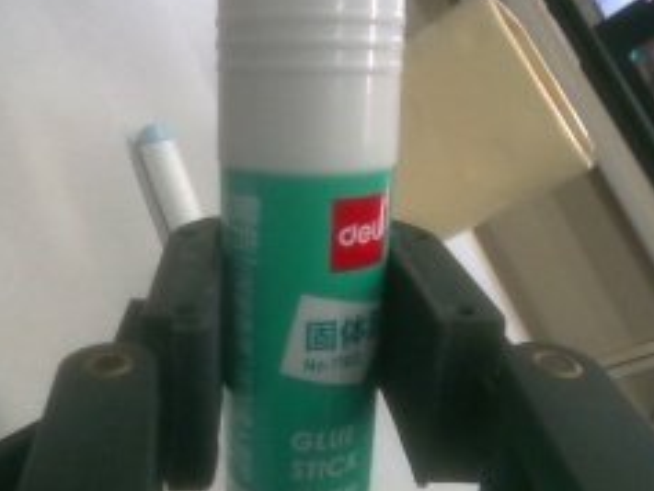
(1) Would you say the spot at pixel column 564, row 6 or the spot at pixel column 53, row 191 is farther from the camera?
A) the spot at pixel column 53, row 191 B) the spot at pixel column 564, row 6
Solution: B
(2) farther from camera: the spot at pixel column 164, row 197 or the spot at pixel column 177, row 302?
A) the spot at pixel column 164, row 197 B) the spot at pixel column 177, row 302
Solution: A
(3) Estimate how far the spot at pixel column 561, row 208 lies from the spot at pixel column 164, row 197 in the physical scene.
A) 830 millimetres B) 1496 millimetres
Solution: B
(4) Where along the depth axis is the spot at pixel column 597, row 219, counting from the camera?
A) 1511 millimetres B) 717 millimetres
Solution: A
(5) please estimate depth for the spot at pixel column 561, row 208
A) 984 millimetres B) 1557 millimetres
Solution: B
